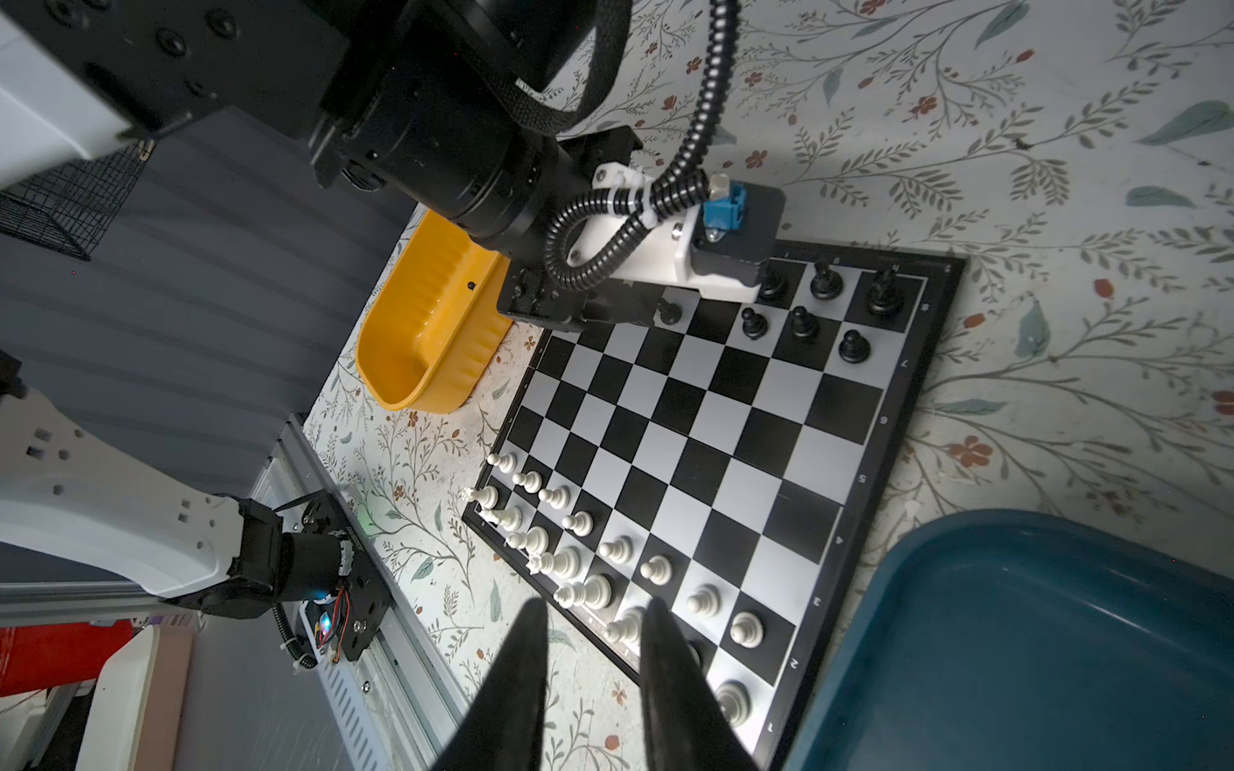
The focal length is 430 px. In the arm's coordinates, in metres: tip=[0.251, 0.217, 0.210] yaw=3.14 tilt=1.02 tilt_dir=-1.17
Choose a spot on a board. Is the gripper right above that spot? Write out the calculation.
Board: at (722, 443)
Spot straight below the gripper: (772, 601)
Error right in the image: about -0.016 m
Error up in the image: about 0.085 m
Image right, in the arm's axes = (cos(yaw), sin(yaw)) = (cos(3.14), sin(3.14)) = (-1.000, 0.002)
Image up, in the arm's axes = (-sin(yaw), cos(yaw)) = (-0.002, -1.000)
Move = error right * image right + error up * image up = -0.016 * (-1.000, 0.002) + 0.085 * (-0.002, -1.000) = (0.016, -0.085) m
Target = tip + move = (0.251, 0.217) + (0.016, -0.085) = (0.267, 0.132) m
Length of the move = sqrt(0.016^2 + (-0.085)^2) = 0.086 m
Lined up (within 0.02 m)? 0.086 >= 0.02, so no
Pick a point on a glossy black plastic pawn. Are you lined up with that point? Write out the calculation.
Glossy black plastic pawn: at (829, 282)
Spot straight below the gripper: (772, 601)
Error right in the image: about 0.065 m
Error up in the image: about 0.162 m
Image right, in the arm's axes = (cos(yaw), sin(yaw)) = (cos(3.14), sin(3.14)) = (-1.000, 0.002)
Image up, in the arm's axes = (-sin(yaw), cos(yaw)) = (-0.002, -1.000)
Move = error right * image right + error up * image up = 0.065 * (-1.000, 0.002) + 0.162 * (-0.002, -1.000) = (-0.065, -0.162) m
Target = tip + move = (0.251, 0.217) + (-0.065, -0.162) = (0.186, 0.055) m
Length of the move = sqrt((-0.065)^2 + (-0.162)^2) = 0.175 m
Lined up (within 0.02 m)? 0.175 >= 0.02, so no
